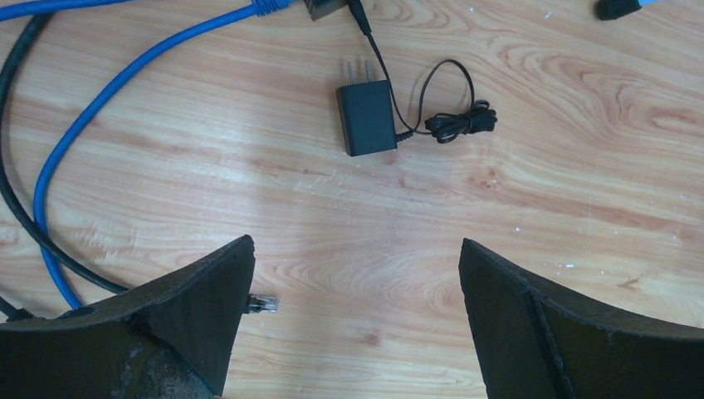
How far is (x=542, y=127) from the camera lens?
300mm

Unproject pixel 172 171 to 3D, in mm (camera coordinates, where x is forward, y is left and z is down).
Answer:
(257, 134, -22)

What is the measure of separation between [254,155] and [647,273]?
0.390 metres

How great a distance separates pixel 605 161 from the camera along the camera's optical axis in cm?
31.7

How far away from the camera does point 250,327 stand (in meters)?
0.293

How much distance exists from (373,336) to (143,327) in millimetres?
266

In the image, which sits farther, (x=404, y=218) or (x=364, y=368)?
(x=364, y=368)

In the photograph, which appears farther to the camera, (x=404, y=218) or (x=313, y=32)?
(x=404, y=218)

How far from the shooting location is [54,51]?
9.00 inches

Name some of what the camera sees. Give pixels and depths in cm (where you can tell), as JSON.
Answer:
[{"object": "blue plug", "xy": [267, 7]}, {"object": "loose clear plug", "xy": [264, 303]}, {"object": "black power adapter", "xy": [365, 116], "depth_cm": 24.8}]

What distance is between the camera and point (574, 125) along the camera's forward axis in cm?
30.4

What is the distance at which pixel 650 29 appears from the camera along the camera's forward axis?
0.297 m

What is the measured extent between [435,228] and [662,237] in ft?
0.775

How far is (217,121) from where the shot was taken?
0.837 feet

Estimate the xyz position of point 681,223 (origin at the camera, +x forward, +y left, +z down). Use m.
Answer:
(0.347, -0.315, 0.020)

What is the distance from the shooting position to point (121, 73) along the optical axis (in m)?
0.232

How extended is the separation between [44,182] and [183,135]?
95 mm

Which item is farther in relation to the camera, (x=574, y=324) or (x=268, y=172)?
(x=268, y=172)
